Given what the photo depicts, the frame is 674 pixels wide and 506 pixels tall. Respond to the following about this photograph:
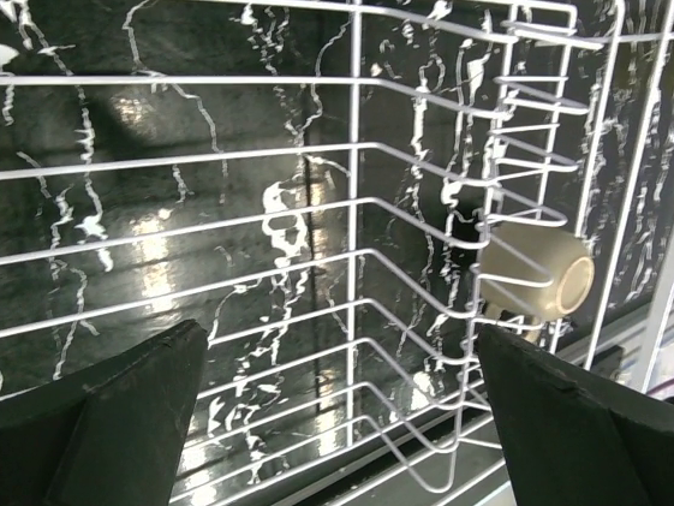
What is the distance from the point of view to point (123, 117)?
0.658 ft

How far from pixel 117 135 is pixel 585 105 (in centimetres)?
34.9

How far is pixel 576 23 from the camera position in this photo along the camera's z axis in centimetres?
33.9

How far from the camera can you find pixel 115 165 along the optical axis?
18.9cm

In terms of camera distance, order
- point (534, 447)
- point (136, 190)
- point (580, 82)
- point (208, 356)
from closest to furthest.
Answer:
point (534, 447) → point (136, 190) → point (208, 356) → point (580, 82)

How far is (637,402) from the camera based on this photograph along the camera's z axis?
81 millimetres

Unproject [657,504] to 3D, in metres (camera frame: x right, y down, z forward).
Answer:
(0.045, 0.035, 0.062)

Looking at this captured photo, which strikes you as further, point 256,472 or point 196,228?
point 256,472

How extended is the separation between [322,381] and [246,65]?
0.642ft

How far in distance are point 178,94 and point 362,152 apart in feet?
0.35

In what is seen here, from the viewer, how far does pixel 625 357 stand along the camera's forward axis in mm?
574

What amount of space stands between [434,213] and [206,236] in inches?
6.16

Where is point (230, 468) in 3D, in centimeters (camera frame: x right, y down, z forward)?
(-6.7, 13.4, 28.8)

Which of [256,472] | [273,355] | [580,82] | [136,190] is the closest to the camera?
[136,190]

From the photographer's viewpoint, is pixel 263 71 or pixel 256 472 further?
pixel 256 472

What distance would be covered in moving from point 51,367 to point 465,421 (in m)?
0.34

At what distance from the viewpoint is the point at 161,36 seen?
200 mm

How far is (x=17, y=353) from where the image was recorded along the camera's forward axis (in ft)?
0.67

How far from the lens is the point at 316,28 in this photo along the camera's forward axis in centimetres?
23.5

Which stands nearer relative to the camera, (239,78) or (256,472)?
(239,78)

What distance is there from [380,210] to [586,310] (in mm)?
322

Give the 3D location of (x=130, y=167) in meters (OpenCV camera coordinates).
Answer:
(-0.084, -0.034, 0.192)

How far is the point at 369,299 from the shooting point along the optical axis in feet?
1.01
